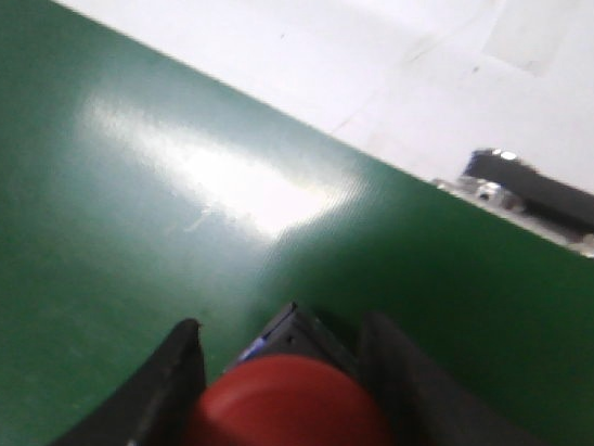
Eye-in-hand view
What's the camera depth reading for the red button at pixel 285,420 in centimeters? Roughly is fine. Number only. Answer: 9
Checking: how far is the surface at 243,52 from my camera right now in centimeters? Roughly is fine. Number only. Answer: 26
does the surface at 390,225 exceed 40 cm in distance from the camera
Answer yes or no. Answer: No.
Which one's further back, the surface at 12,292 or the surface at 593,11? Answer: surface at 593,11
